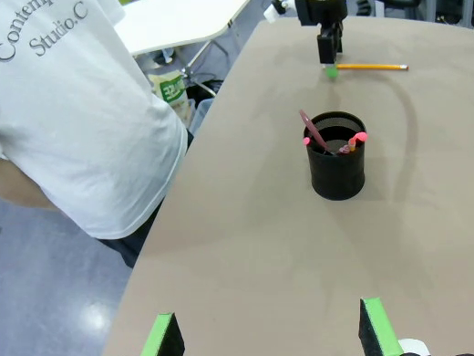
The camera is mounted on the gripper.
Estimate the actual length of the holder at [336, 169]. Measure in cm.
12.8cm

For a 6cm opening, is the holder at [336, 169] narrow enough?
No

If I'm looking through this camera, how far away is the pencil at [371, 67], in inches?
24.1in

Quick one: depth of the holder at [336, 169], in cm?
42.0cm

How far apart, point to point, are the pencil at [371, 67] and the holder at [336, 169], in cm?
34.2cm

